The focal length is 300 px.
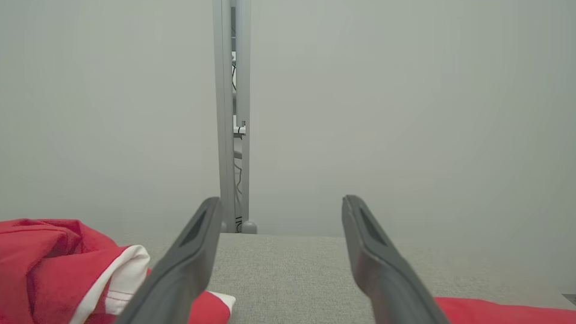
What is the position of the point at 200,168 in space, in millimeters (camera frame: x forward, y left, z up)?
(723, 214, -16)

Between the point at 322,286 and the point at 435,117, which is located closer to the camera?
the point at 322,286

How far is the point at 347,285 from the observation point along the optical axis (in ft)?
1.160

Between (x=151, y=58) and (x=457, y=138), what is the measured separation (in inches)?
28.43

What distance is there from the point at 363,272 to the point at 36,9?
2.799 feet

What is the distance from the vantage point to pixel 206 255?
0.276 feet

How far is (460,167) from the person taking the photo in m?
0.730

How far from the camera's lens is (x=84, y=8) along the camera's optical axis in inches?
23.89

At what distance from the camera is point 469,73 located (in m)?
0.661

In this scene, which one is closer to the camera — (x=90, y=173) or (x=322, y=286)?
(x=322, y=286)

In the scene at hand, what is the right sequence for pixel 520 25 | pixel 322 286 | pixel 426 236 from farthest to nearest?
pixel 426 236 → pixel 520 25 → pixel 322 286

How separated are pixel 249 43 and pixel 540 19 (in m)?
0.624

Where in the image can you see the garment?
(14,276)

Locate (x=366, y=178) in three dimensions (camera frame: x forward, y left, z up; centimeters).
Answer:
(73.9, -19.2, -4.1)

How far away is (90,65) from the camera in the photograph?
0.644 meters

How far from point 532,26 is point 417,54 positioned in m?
0.249

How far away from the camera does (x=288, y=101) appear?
681 mm

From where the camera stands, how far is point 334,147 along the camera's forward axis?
0.716 metres
